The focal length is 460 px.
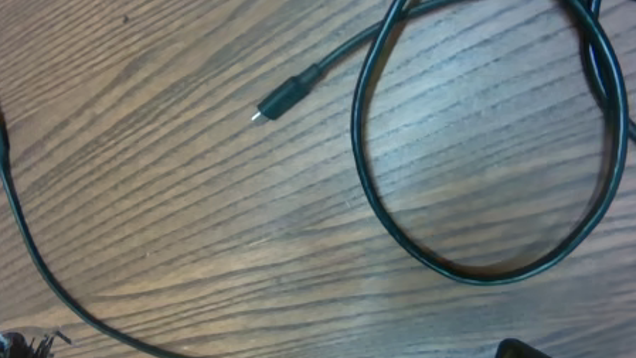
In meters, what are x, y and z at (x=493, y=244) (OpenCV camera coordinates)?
(0.075, 0.028, 0.206)

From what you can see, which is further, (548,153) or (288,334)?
(288,334)

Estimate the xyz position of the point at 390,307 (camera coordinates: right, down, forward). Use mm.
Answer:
(33, 60, 218)

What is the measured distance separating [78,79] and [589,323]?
286 mm

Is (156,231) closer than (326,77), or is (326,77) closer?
(326,77)

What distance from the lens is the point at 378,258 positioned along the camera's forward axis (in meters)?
0.22

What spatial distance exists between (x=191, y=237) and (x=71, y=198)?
8.6 centimetres

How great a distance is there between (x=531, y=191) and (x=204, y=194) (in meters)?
0.15

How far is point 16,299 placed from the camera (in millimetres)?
277

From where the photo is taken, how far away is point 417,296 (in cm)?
21.4

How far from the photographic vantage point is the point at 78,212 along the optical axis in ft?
0.86

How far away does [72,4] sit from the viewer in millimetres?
261

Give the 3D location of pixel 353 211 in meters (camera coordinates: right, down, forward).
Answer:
(0.016, 0.016, 0.221)

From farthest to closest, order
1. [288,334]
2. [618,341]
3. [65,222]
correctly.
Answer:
[65,222] > [288,334] > [618,341]

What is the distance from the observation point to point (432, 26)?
211mm

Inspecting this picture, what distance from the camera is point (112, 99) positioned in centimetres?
25.5

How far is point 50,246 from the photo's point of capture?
0.883 feet

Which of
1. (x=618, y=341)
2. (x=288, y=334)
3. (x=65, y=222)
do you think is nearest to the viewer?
(x=618, y=341)

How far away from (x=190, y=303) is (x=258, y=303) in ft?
0.13

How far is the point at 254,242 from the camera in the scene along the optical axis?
234 mm

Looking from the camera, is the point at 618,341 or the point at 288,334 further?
the point at 288,334

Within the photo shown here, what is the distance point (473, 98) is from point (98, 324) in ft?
0.78
